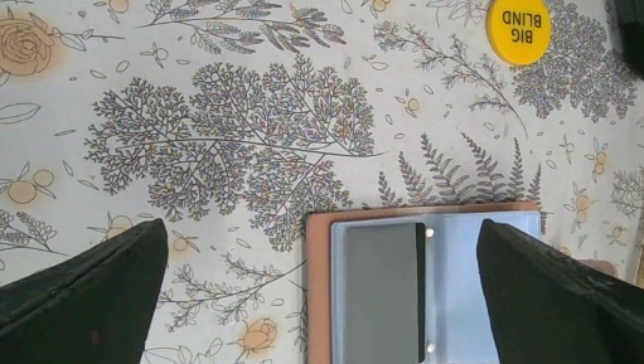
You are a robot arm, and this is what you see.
For the dark card @ [382, 300] and the spot at [63, 90], whose distance to the camera is larger? Answer in JSON.
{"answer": "dark card @ [382, 300]"}
For the spot at [623, 85] and the spot at [217, 176], whose distance to the camera is larger? Answer in JSON.
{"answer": "spot at [623, 85]"}
For the spot at [480, 110] and the spot at [129, 155], whose distance to the camera is larger? Answer in JSON.
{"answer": "spot at [480, 110]"}
Along the viewing direction, how far away is the holder @ [320, 300] in metres? Answer in JSON.
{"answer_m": 0.306}
Please report the distance between the lens and the spot at [237, 83]. Measure in metres. Answer in JSON.
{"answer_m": 0.287}
I'm wondering how far the holder @ [320, 300] is from the dark card @ [382, 300]. Measure in metres. Answer in JSON.
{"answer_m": 0.037}
From where this photo was taken, how far away is the spot at [311, 258] in metres? Answer in JSON.
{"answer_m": 0.304}
How far are the spot at [311, 258] and the spot at [63, 90] from each other in metres? Answer in JSON.
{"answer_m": 0.153}
